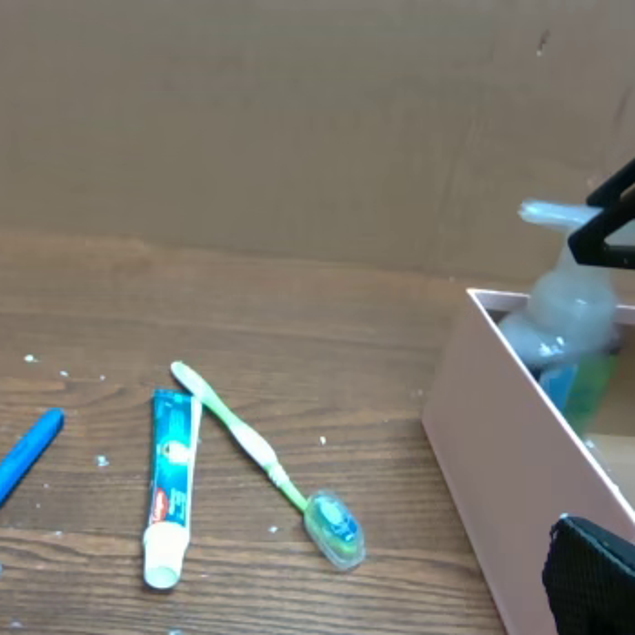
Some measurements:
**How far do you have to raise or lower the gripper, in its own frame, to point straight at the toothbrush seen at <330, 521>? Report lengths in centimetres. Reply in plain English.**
The gripper's vertical error to the toothbrush seen at <330, 521>, expressed in its own frame, is 14.6 centimetres down.

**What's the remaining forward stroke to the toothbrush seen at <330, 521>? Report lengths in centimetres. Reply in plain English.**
The fingertips would draw even with the toothbrush seen at <330, 521> after a forward move of 15.5 centimetres.

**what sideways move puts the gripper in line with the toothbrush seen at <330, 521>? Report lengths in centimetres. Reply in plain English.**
In the left-right direction, the toothbrush seen at <330, 521> is displaced from the claw by 3.4 centimetres right.

